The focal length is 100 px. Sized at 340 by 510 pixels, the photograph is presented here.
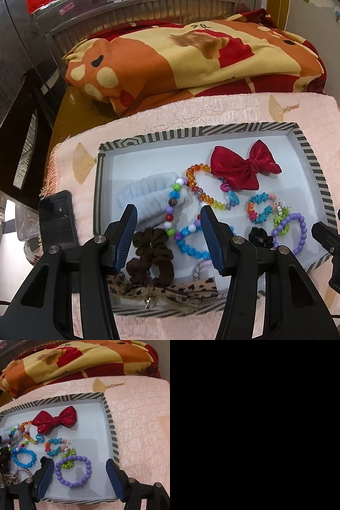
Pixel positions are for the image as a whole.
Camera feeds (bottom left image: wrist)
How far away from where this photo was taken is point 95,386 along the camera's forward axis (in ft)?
0.91

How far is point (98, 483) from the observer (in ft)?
0.51

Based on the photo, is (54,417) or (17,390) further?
(17,390)

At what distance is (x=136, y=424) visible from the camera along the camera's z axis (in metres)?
0.22

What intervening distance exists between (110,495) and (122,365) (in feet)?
1.15

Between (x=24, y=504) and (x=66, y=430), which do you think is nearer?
(x=24, y=504)

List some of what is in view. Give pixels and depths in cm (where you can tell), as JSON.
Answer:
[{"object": "blue bead bracelet", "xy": [33, 458]}, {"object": "pink quilted mat", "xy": [149, 434], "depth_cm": 20.2}, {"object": "red bow", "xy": [55, 419], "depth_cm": 21.1}, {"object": "purple bead bracelet", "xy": [88, 471]}, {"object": "striped-rim tray", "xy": [52, 400], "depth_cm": 23.8}]

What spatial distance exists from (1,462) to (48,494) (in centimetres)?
13.9

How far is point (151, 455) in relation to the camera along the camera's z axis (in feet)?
0.58

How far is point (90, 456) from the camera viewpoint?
0.605ft

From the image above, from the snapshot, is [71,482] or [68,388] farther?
[68,388]

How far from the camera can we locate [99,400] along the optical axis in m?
0.24

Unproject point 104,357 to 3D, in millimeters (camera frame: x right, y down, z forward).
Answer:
(61, -202, 239)

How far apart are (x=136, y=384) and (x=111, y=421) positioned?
0.667 ft

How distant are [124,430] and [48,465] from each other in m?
0.18

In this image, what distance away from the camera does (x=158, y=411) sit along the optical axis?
235 mm

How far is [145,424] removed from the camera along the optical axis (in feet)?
0.71

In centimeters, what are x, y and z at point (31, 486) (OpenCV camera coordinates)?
(-4.4, 5.0, 6.0)
